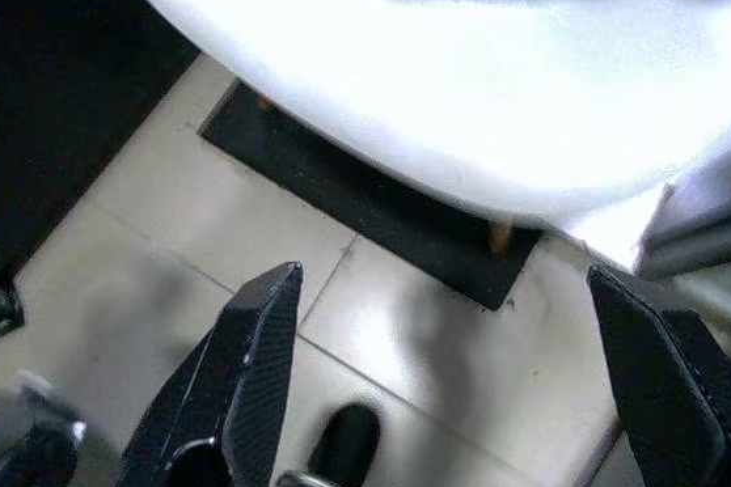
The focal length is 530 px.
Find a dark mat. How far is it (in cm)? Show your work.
Pixel: (377, 212)
Endpoints: (208, 117), (519, 272)
Apparent size = sqrt((519 - 208)**2 + (272 - 117)**2) = 347 px
Physical size ~ 42.9 cm
Depth = focal length * physical size / apparent size = 530 * 42.9 / 347 = 65.5 cm
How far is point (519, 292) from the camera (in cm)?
64.2
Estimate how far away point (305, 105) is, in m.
0.260
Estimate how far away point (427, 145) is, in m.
0.237
